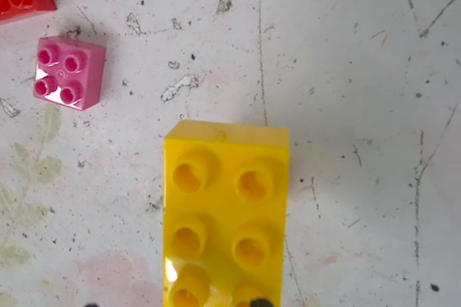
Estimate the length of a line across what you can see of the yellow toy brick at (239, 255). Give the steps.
True size ≈ 3.0 cm
Endpoints: (163, 252), (282, 258)
Size in pixels = √((282 − 163)² + (258 − 252)²) = 119 px
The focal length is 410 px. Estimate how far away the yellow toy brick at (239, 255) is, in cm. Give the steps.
Distance = focal length × true size ÷ size in pixels = 410 × 3.0 ÷ 119 = 10.3 cm
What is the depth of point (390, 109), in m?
0.197
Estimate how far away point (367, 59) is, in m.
0.196
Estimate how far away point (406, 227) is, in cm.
20.4
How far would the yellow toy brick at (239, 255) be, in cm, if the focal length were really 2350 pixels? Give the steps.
Distance = focal length × true size ÷ size in pixels = 2350 × 3.0 ÷ 119 = 59.2 cm
